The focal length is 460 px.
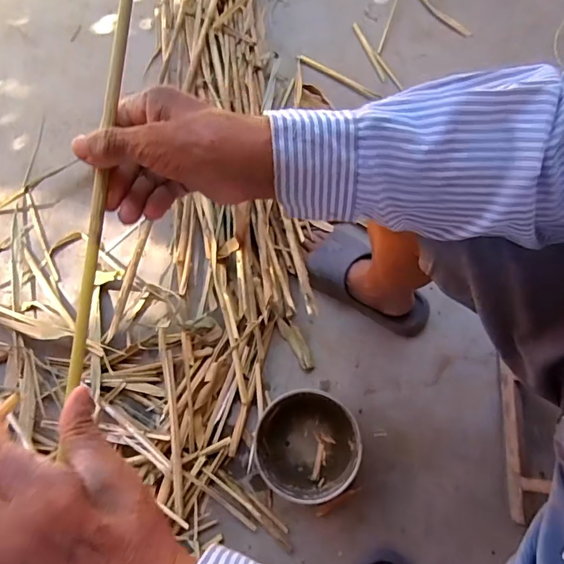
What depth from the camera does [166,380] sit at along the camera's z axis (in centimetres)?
77.6

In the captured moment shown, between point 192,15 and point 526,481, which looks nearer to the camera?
point 526,481

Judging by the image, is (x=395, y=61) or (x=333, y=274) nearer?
(x=333, y=274)

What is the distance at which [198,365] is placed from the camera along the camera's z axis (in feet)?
2.59

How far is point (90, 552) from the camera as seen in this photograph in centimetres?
24.2

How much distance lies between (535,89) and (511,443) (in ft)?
2.12

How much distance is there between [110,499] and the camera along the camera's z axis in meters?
0.26

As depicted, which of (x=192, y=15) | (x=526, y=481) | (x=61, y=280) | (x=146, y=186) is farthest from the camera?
(x=192, y=15)

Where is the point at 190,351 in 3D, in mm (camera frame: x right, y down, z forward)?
(-157, 119, 786)

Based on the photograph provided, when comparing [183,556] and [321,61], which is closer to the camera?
[183,556]

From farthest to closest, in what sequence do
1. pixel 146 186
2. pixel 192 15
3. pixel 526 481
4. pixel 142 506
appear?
pixel 192 15
pixel 526 481
pixel 146 186
pixel 142 506

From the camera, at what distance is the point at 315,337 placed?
32.16 inches

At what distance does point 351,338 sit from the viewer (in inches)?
32.13

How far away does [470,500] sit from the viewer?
2.456ft

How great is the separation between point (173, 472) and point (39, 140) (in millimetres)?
713

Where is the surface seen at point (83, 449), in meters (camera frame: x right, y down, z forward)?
(-0.121, 0.102, 0.281)

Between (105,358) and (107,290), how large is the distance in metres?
0.14

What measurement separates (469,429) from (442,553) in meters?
0.20

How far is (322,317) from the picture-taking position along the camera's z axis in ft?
2.69

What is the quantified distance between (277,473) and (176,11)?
961mm

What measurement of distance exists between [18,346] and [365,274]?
1.964ft

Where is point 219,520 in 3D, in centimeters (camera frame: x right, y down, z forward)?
(-10.2, 38.8, 75.1)

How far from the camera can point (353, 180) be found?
0.31 m
